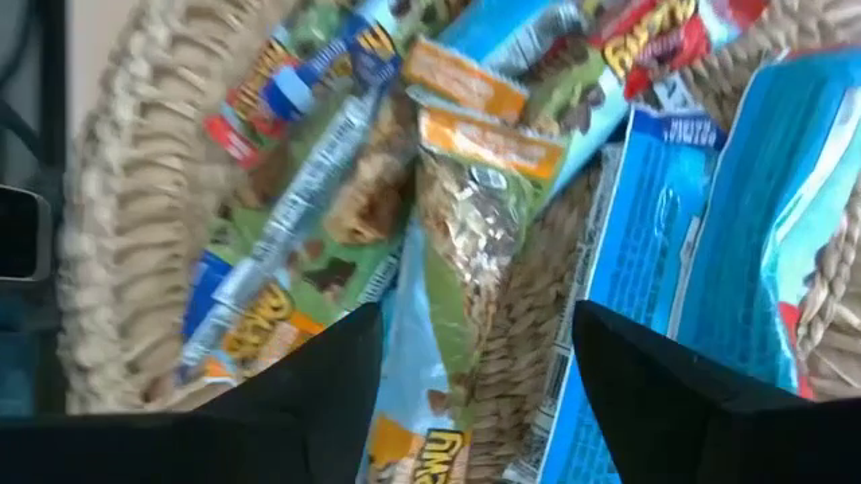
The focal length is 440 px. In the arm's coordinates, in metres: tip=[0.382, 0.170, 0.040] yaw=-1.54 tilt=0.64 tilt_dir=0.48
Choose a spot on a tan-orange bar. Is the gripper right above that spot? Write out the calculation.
Tan-orange bar: pixel (471, 229)
Spot straight below the gripper: (492, 319)
Offset right in the image ≈ -0.003 m
Offset up in the image ≈ 0.024 m
Image right, in the arm's axes = (cos(yaw), sin(yaw)) = (cos(-1.54), sin(-1.54)) = (0.031, -1.000)
Image up, in the arm's axes = (-sin(yaw), cos(yaw)) = (1.000, 0.031)
Move = offset right × image right + offset up × image up = -0.003 × (0.031, -1.000) + 0.024 × (1.000, 0.031) = (0.024, 0.004) m
Goal = tip + move = (0.382, 0.170) + (0.024, 0.004) = (0.406, 0.174) m
Distance to move = √(0.024² + 0.004²) = 0.024 m
Lined up (within 0.02 m)? 0.024 ≥ 0.02, so no
